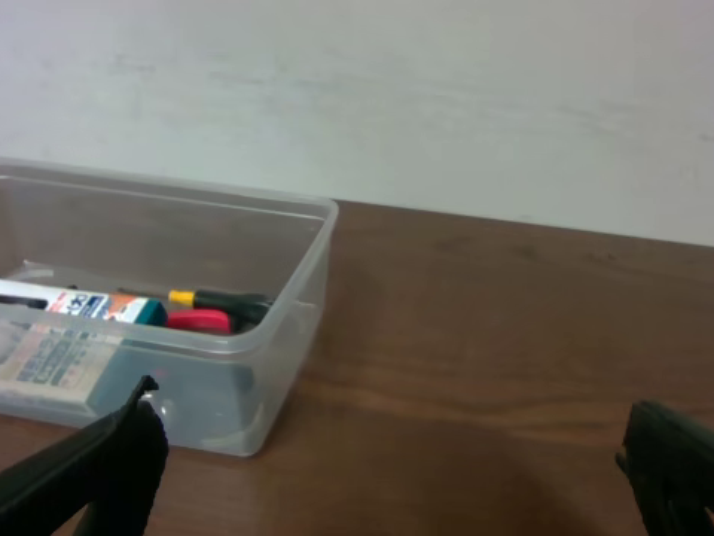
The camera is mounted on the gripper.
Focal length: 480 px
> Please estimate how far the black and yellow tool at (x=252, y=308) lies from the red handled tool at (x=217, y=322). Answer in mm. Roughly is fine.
27
